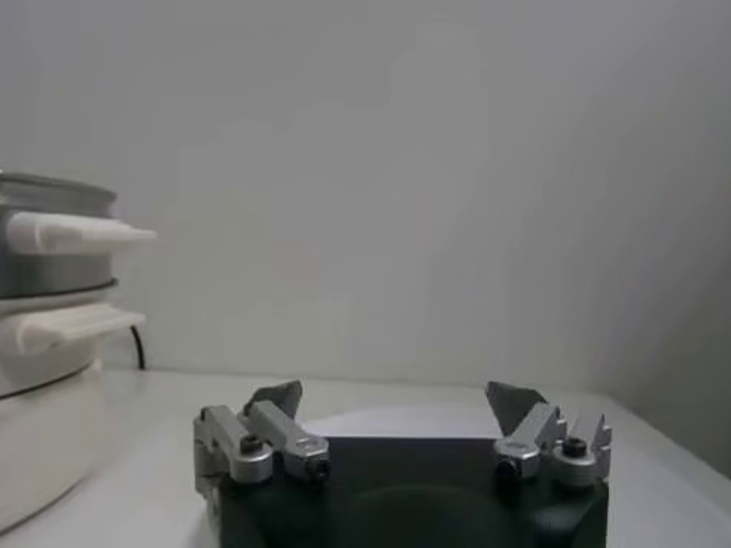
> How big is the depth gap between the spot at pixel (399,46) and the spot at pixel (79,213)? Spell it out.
thirty centimetres
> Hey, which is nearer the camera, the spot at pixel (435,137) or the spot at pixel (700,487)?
the spot at pixel (700,487)
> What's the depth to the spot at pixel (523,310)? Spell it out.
sixty-six centimetres
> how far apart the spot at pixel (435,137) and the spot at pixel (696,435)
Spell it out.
fifty-five centimetres
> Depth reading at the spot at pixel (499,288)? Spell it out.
sixty-six centimetres
